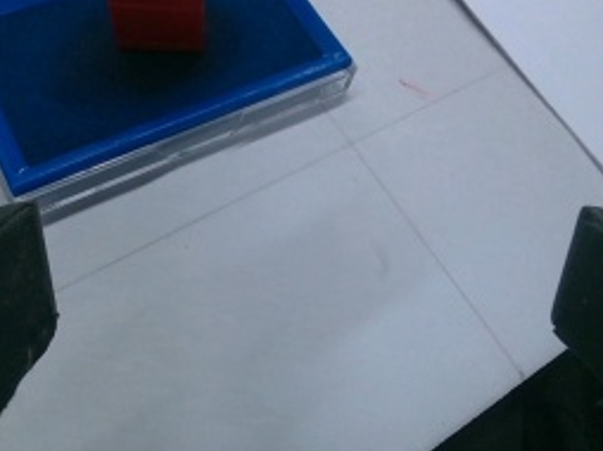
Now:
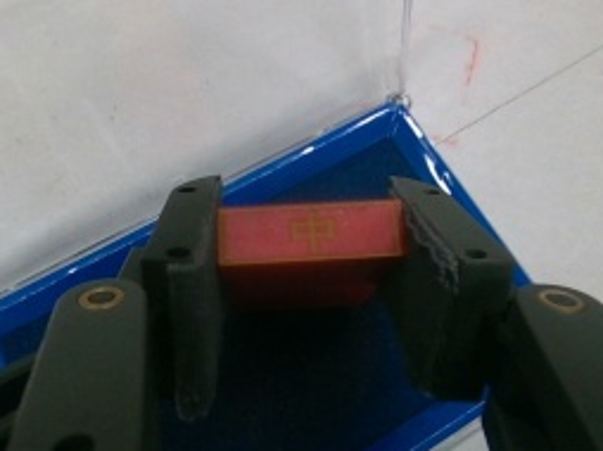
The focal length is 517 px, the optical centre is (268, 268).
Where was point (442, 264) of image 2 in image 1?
out of view
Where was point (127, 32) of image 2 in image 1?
out of view
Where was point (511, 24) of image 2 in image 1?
out of view
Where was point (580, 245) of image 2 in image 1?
[375, 31]
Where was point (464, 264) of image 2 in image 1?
out of view
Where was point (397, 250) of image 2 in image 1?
out of view
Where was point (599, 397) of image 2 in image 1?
on the gripper
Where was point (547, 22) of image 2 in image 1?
out of view
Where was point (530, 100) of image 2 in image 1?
out of view
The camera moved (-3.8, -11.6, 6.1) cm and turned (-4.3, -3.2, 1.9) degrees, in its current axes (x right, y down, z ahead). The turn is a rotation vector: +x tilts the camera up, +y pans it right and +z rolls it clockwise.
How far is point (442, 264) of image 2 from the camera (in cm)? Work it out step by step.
Same point in image 1: out of view, so can't triangulate
Depth ≈ 8.2 cm
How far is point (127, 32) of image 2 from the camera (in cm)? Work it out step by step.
Same point in image 1: out of view, so can't triangulate
Depth ≈ 16.8 cm
